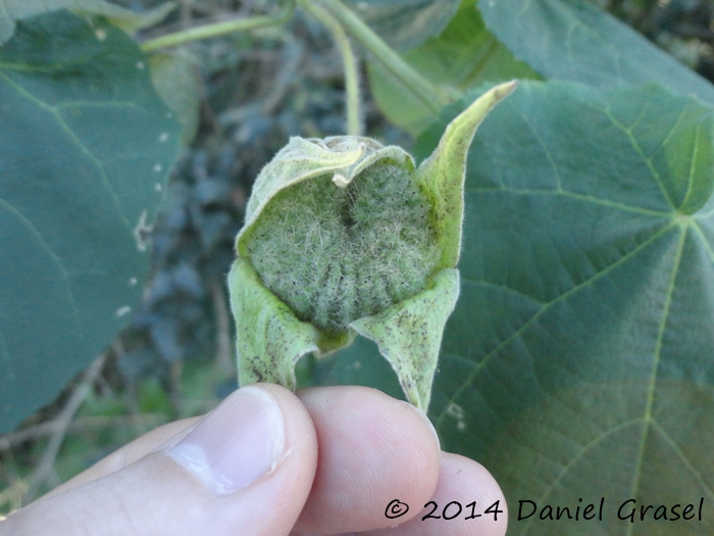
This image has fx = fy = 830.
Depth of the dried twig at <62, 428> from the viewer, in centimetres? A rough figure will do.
Approximately 22 centimetres.
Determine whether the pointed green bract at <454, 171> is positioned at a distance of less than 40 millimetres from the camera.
no
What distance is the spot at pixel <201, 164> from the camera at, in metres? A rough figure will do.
I'd estimate 0.26 metres.
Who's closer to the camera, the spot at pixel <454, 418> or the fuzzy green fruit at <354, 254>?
the fuzzy green fruit at <354, 254>
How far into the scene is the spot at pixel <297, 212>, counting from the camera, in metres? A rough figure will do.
About 0.10 metres from the camera.
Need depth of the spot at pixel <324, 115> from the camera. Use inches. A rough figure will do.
10 inches from the camera.
